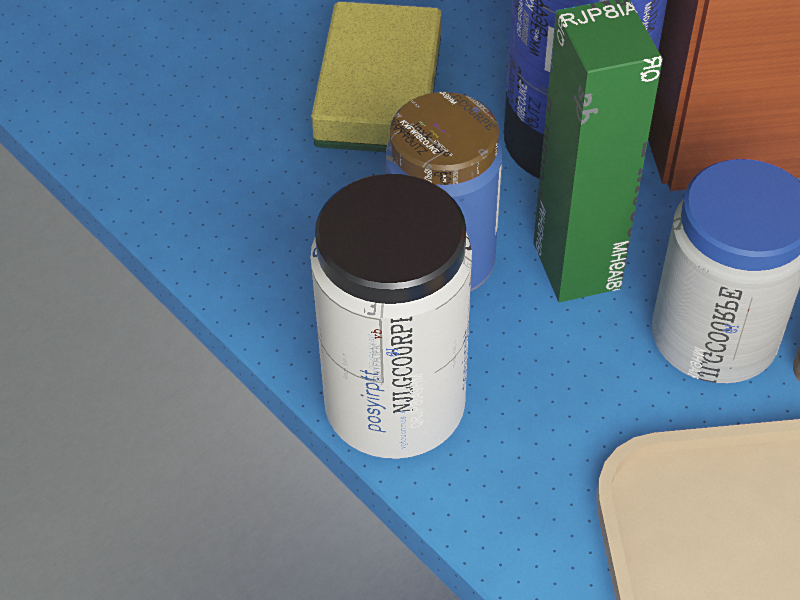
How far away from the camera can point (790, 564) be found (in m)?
0.729

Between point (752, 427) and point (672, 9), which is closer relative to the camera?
point (752, 427)

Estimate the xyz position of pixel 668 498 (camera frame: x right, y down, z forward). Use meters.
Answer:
(0.141, 0.104, 0.753)

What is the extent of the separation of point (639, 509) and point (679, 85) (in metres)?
0.249

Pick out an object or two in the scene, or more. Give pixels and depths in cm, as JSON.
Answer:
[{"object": "sponge", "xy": [373, 72], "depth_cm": 91.5}, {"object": "box", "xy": [594, 145], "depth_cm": 73.4}]

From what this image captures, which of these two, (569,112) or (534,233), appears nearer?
(569,112)

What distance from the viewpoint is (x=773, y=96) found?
0.832 m

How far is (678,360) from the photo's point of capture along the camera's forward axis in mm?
794

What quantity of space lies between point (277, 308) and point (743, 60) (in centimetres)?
30.0

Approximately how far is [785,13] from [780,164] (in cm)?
12.5

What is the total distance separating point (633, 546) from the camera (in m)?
0.736

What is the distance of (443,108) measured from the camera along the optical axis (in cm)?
77.4

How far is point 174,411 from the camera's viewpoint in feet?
6.201

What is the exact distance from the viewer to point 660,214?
877mm

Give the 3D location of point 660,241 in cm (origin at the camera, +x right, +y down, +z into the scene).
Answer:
(15.7, -3.5, 86.4)

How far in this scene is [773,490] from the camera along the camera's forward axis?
755mm

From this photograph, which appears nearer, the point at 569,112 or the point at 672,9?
the point at 569,112

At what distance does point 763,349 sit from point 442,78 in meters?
0.298
